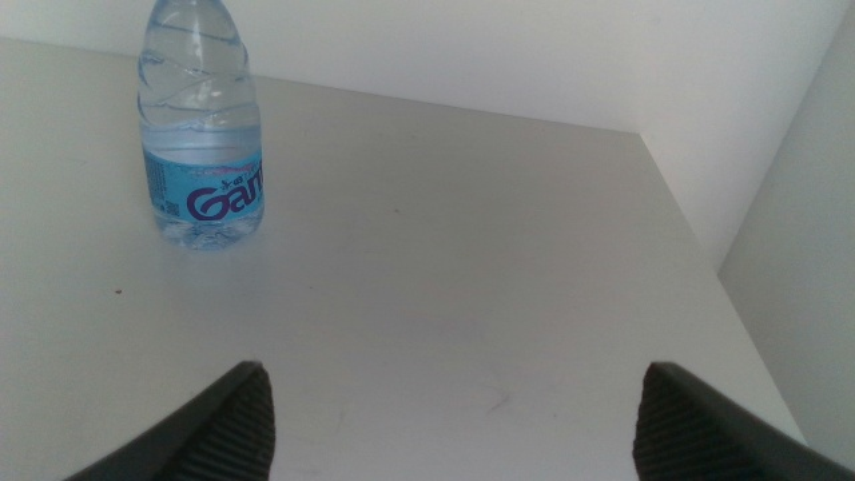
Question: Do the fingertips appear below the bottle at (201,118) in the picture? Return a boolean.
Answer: True

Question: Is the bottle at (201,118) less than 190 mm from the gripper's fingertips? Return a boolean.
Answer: False

